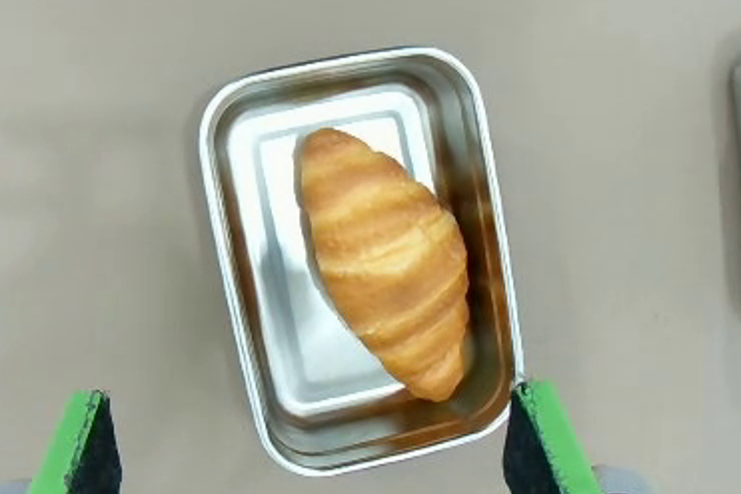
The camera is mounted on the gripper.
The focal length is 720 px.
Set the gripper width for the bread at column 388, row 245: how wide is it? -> Around 2.6 in
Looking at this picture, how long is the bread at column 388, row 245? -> Around 5.0 in
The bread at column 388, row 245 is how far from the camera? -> Around 12.6 in
